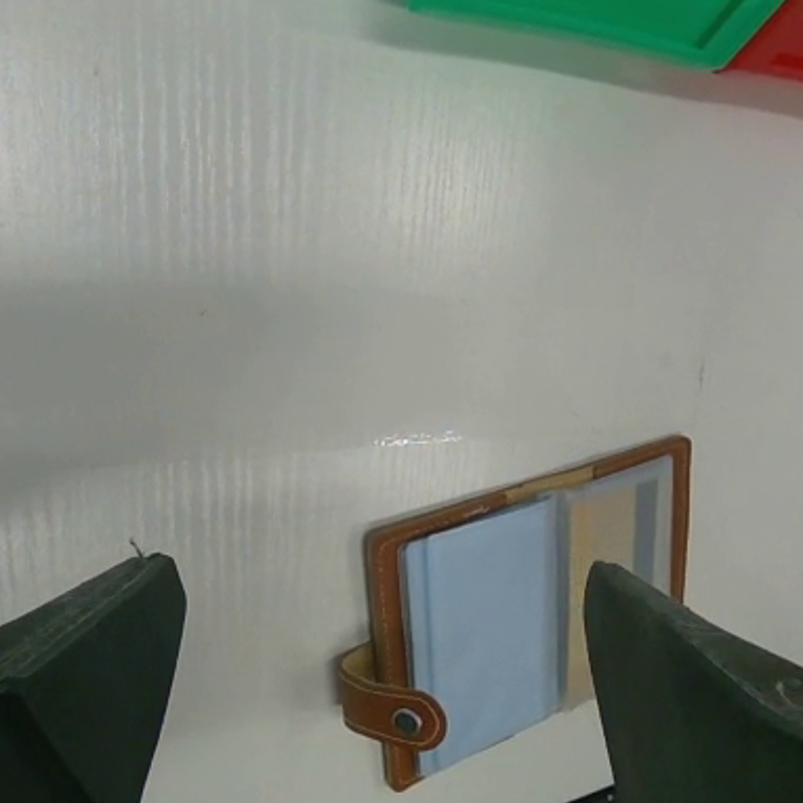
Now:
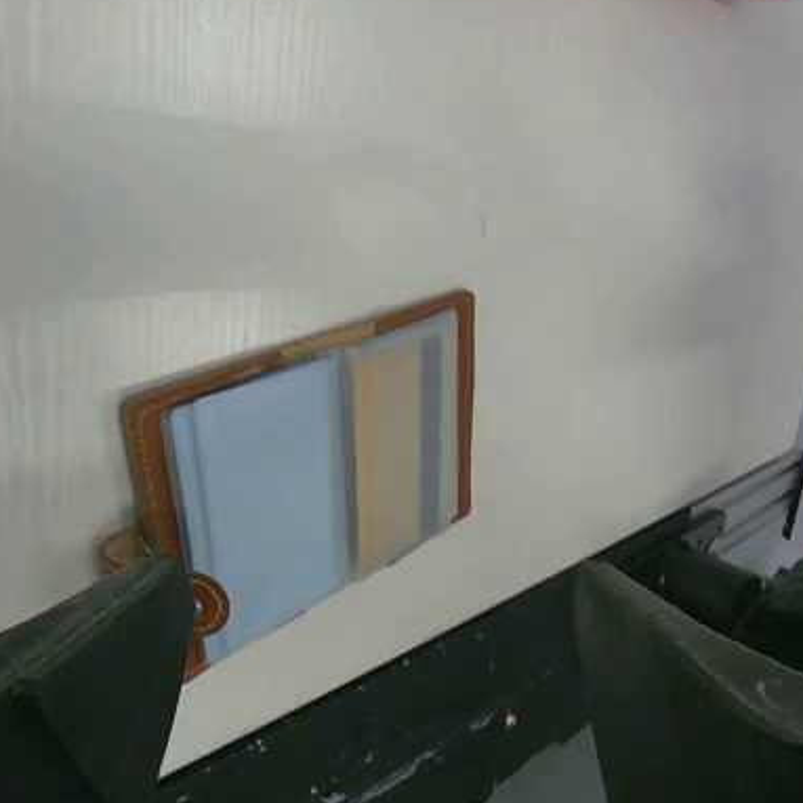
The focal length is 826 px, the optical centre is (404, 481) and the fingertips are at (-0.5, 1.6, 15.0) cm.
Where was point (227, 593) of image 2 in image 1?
[445, 712]
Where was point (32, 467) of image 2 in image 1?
[290, 587]
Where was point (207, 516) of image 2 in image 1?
[430, 638]
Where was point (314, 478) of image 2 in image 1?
[529, 610]
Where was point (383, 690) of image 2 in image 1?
out of view
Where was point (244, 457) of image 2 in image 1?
[467, 587]
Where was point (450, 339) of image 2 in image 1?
[666, 483]
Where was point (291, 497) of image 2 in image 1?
[507, 626]
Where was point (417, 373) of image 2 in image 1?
[632, 514]
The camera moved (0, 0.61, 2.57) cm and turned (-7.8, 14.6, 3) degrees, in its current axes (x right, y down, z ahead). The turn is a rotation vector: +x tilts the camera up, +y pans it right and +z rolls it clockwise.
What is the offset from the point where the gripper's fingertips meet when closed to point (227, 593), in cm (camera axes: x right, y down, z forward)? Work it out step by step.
Match in image 1: (445, 712)
Lens distortion: small, but the parallax is too slight for a reliable depth
Depth by eye ≈ 27.4 cm
Right of the camera = (x - centre x) × depth / focal length = (227 - 404) × 27.4 / 826 = -5.9 cm
Down from the camera = (y - centre y) × depth / focal length = (593 - 481) × 27.4 / 826 = 3.7 cm
Offset = (right, down, depth) - fingertips = (-5.9, 3.7, 27.4) - (-0.5, 1.6, 15.0) = (-5.4, 2.1, 12.4) cm
Between the fingers? no
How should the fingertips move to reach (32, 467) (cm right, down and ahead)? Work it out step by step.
Match in image 1: (290, 587)
Lens distortion: small, but the parallax is too slight for a reliable depth
Depth by eye ≈ 22.0 cm
Right of the camera = (x - centre x) × depth / focal length = (32 - 404) × 22.0 / 826 = -9.9 cm
Down from the camera = (y - centre y) × depth / focal length = (467 - 481) × 22.0 / 826 = -0.4 cm
Offset = (right, down, depth) - fingertips = (-9.9, -0.4, 22.0) - (-0.5, 1.6, 15.0) = (-9.4, -2.0, 7.0) cm
Between the fingers? no
